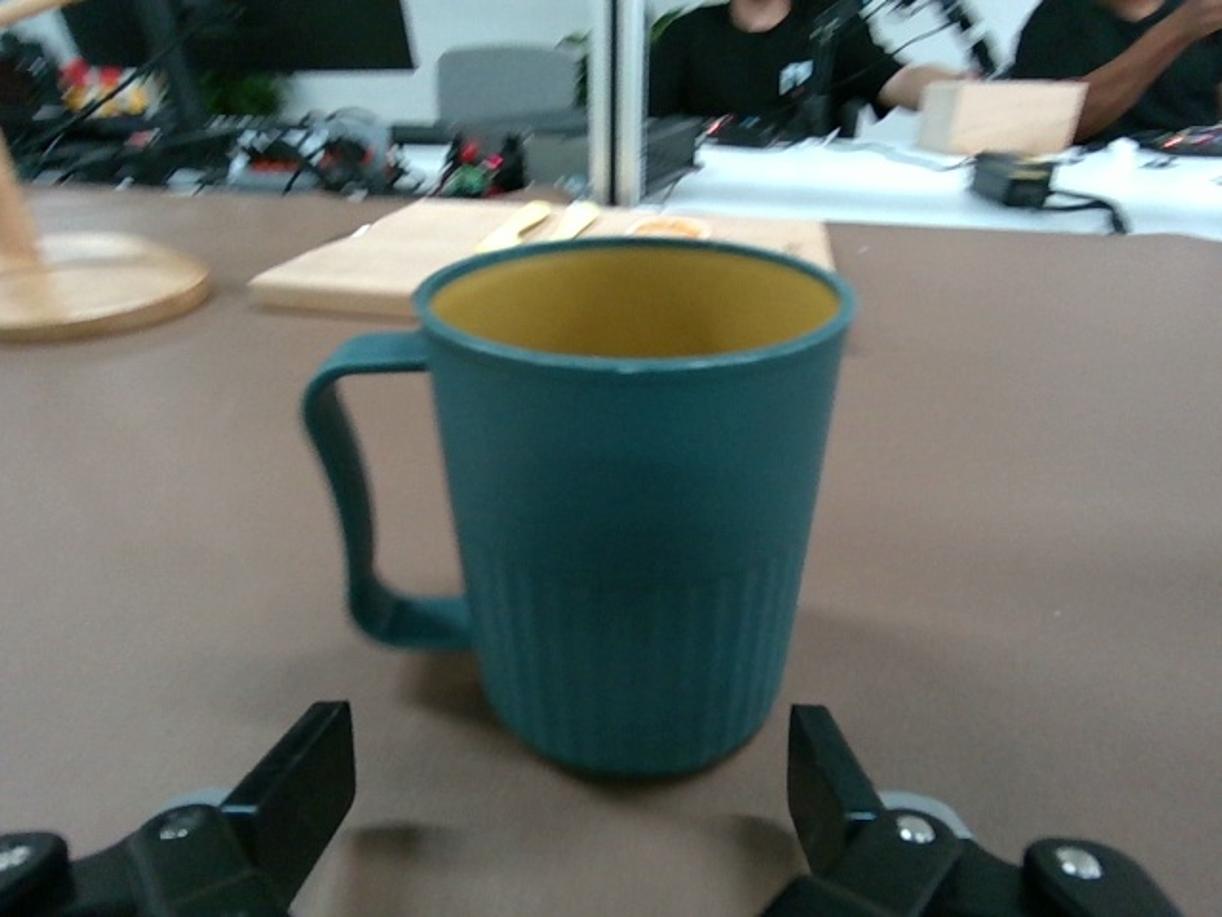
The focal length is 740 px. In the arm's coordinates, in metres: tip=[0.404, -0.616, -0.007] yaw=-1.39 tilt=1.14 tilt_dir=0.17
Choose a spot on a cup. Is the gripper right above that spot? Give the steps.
Cup: at (638, 516)
Going straight down, the gripper lands at: (570, 746)
Offset right in the picture ≈ 0.013 m
Offset up in the picture ≈ -0.007 m (as if seen from straight overhead; perspective puts the point's pixel above the landing spot)
Picture right, in the arm's axes = (cos(yaw), sin(yaw)) = (cos(-1.39), sin(-1.39)) = (0.180, -0.984)
Picture up, in the arm's axes = (-sin(yaw), cos(yaw)) = (0.984, 0.180)
Move = offset right × picture right + offset up × picture up = 0.013 × (0.180, -0.984) + (-0.007) × (0.984, 0.180) = (-0.005, -0.014) m
Target = tip + move = (0.404, -0.616) + (-0.005, -0.014) = (0.399, -0.630) m
Length of the move = √((-0.005)² + (-0.014)²) = 0.015 m
Lined up (within 0.02 m)? 0.015 < 0.02, so yes
